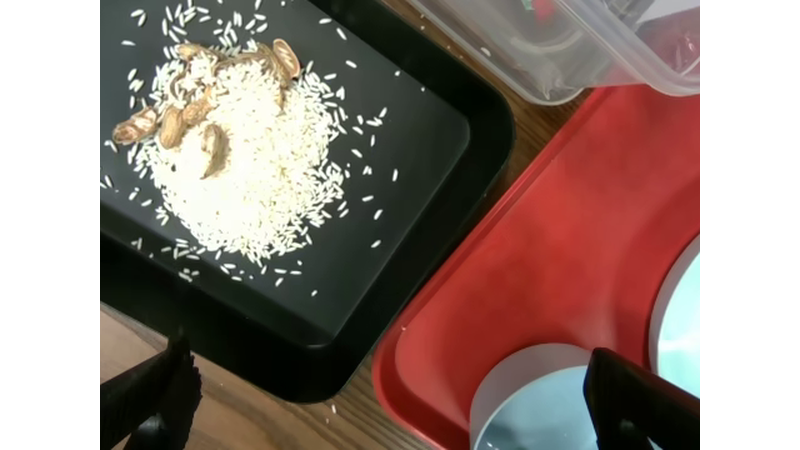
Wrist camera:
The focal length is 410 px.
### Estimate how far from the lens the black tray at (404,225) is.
23.4 cm

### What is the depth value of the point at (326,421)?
26.0 cm

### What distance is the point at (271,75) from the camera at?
20.1 cm

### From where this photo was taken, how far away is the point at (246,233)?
22.4 cm

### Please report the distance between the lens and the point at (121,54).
20.0 cm

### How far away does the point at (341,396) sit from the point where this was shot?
25.7 cm

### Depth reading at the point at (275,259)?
23.0 cm

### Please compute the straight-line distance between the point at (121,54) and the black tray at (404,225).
17.0 cm

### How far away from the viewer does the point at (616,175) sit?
23.9 cm

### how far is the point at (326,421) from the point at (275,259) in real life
11.4 cm

